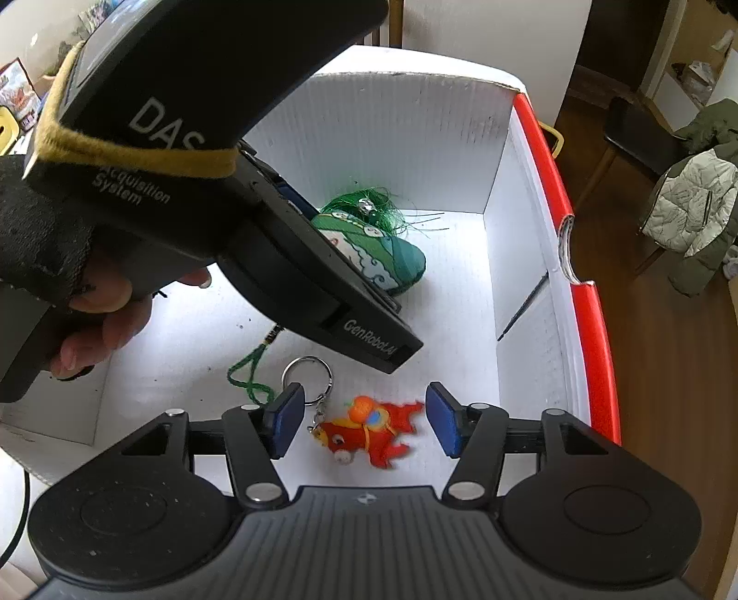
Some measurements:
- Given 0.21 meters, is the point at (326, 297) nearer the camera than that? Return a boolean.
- true
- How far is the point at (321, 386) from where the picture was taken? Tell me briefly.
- The camera is 0.193 meters from the point at (321, 386).
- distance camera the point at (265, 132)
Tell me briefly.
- I'd estimate 0.189 meters.
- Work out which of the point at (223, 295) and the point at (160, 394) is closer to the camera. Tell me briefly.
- The nearer one is the point at (160, 394).
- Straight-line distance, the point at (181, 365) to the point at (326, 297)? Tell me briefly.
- About 0.164 meters apart.
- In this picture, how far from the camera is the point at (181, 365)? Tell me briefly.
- Somewhere near 0.202 meters.
